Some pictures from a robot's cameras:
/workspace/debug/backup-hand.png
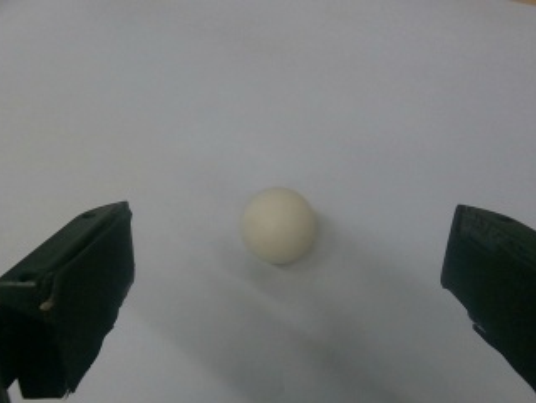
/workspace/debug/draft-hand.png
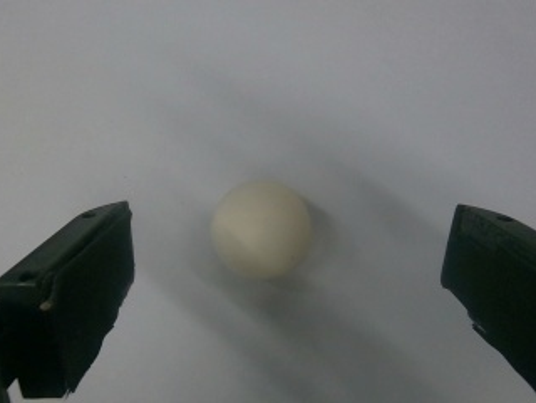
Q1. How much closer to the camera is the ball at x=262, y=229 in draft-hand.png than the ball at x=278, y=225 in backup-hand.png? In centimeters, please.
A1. 4.5 centimeters

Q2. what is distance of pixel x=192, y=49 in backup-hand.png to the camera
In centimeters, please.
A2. 31.0 centimeters

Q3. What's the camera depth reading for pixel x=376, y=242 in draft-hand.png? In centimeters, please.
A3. 17.3 centimeters

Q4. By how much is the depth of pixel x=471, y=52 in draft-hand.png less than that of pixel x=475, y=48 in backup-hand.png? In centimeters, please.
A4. 9.0 centimeters

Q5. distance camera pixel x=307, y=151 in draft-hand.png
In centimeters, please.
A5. 18.5 centimeters

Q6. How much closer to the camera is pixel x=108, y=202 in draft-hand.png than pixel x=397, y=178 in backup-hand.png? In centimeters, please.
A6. 6.0 centimeters

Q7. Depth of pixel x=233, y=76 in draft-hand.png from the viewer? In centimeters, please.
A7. 19.8 centimeters

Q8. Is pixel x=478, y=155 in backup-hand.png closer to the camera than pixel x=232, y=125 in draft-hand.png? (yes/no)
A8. no

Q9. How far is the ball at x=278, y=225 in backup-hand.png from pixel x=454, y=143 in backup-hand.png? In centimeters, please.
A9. 14.6 centimeters

